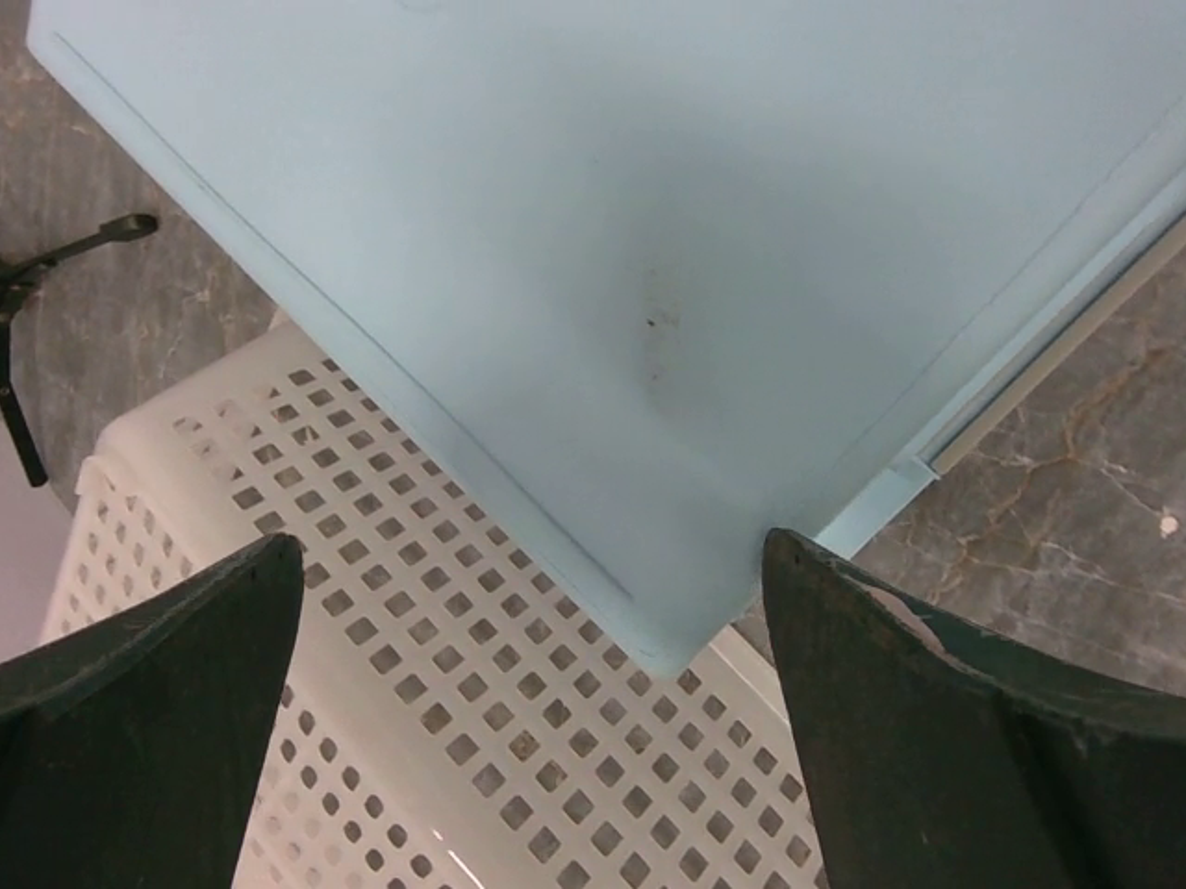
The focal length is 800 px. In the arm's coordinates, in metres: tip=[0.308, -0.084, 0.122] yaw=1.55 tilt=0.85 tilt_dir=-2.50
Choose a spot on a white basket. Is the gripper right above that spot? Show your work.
White basket: pixel (490, 760)
Going straight down, the gripper lands at: (581, 519)
Offset right in the image ≈ -0.031 m
Offset up in the image ≈ -0.074 m
Image right, in the arm's axes = (cos(yaw), sin(yaw)) = (cos(1.55), sin(1.55)) = (0.021, 1.000)
Image up, in the arm's axes = (-sin(yaw), cos(yaw)) = (-1.000, 0.021)
Move = offset right × image right + offset up × image up = -0.031 × (0.021, 1.000) + (-0.074) × (-1.000, 0.021) = (0.073, -0.033) m
Goal = tip + move = (0.308, -0.084) + (0.073, -0.033) = (0.381, -0.117) m
Distance to move = √(0.073² + (-0.033)²) = 0.080 m
Lined up (within 0.02 m)? 0.080 ≥ 0.02, so no
